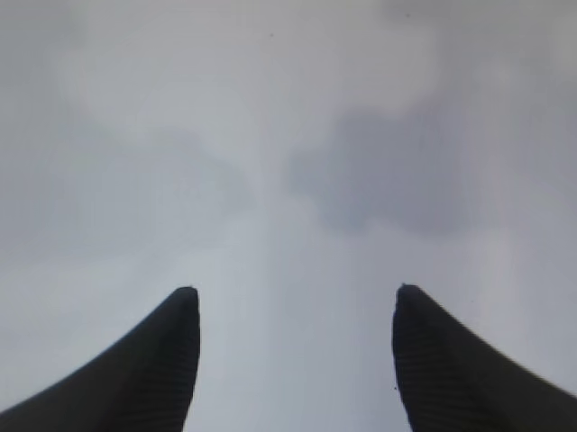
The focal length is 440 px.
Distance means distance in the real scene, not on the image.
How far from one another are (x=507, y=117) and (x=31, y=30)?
0.256 metres

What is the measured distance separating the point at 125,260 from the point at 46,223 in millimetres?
46

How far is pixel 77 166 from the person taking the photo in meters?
0.236

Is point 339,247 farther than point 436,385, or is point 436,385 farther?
point 339,247

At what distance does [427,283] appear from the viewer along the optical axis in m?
0.236

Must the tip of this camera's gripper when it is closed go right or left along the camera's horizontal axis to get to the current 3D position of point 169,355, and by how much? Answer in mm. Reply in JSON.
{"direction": "left", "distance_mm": 27}

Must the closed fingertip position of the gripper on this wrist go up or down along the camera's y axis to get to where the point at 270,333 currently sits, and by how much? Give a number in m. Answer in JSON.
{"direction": "down", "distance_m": 0.038}

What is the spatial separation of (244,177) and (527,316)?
0.167m

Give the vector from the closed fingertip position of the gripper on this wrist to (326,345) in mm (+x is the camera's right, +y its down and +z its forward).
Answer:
(18, 44, 115)

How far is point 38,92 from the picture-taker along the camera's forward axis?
9.27 inches

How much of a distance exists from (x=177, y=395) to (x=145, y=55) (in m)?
0.189

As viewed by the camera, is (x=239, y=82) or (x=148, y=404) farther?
(x=239, y=82)

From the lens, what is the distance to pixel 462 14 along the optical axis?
238 mm

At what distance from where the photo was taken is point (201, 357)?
23.5cm

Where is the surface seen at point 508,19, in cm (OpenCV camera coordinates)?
(11.7, -9.7, 23.8)

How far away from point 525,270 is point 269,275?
0.444 ft

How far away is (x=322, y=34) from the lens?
0.779 feet

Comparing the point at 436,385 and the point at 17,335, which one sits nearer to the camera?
the point at 436,385

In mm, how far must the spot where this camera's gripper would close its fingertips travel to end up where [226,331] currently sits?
126

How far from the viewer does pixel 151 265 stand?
23.5 centimetres

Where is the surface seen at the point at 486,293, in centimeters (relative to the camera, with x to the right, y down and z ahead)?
(10.4, 4.9, 23.6)

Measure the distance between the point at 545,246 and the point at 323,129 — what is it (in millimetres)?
133

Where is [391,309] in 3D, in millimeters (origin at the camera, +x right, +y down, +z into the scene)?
(55, 57, 236)

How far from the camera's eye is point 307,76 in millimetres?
237

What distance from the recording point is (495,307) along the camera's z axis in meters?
0.236
